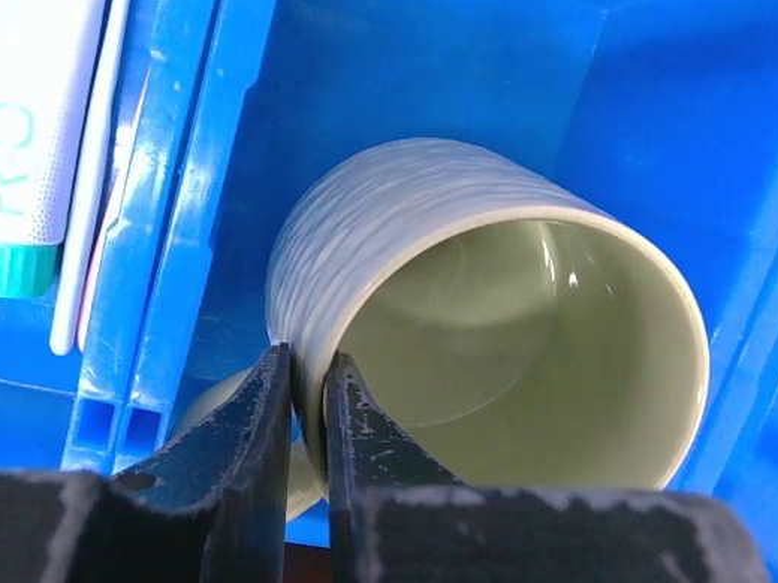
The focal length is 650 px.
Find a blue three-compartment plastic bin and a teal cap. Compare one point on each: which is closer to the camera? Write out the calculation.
Blue three-compartment plastic bin: at (718, 71), depth ≈ 19.0 cm
Teal cap: at (9, 268), depth ≈ 21.2 cm
Comparison: 19.0 < 21.2
Closer to the camera: blue three-compartment plastic bin
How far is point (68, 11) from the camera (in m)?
0.207
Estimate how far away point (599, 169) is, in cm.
23.8
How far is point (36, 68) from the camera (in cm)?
20.5
